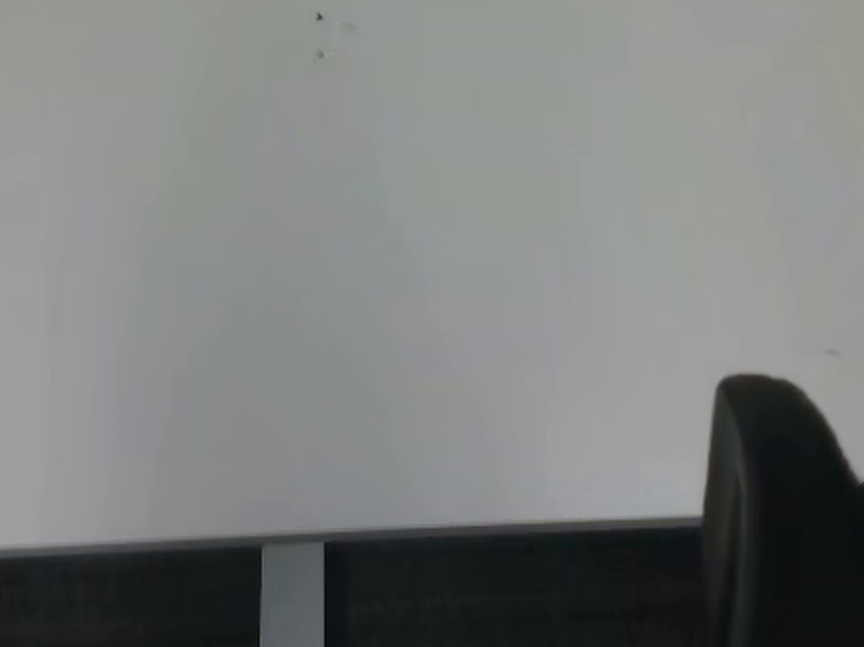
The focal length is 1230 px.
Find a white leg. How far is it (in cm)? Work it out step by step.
Position in the image: (291, 601)
Endpoints: (260, 597), (323, 597)
Size in pixels = 323 - 260 = 63 px
True size: about 5.8 cm
Depth = focal length * true size / size in pixels = 1230 * 5.8 / 63 = 113.2 cm
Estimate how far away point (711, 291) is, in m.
0.507
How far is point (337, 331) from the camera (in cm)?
50.4
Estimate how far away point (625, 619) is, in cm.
118.5
